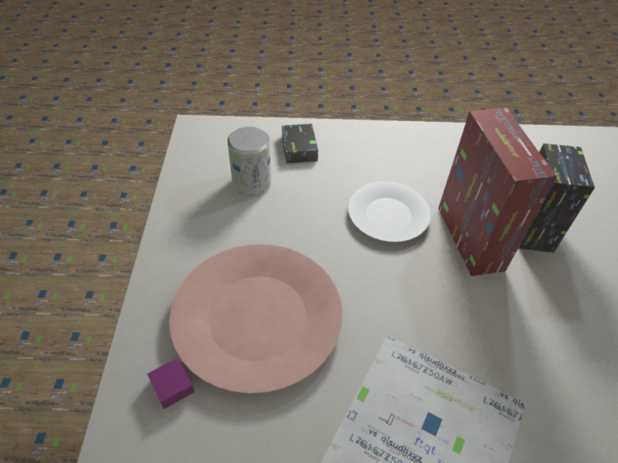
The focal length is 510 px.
The box at pixel <560, 197> lies at a distance from the plate at pixel <389, 211> of about 28.1 centimeters.
Relative to the camera, the can at pixel <249, 160> sits at a depth of 88.5 centimeters.
Of the surface at <127, 240> and the box at pixel <560, 197>, nearest the camera position is the box at pixel <560, 197>.
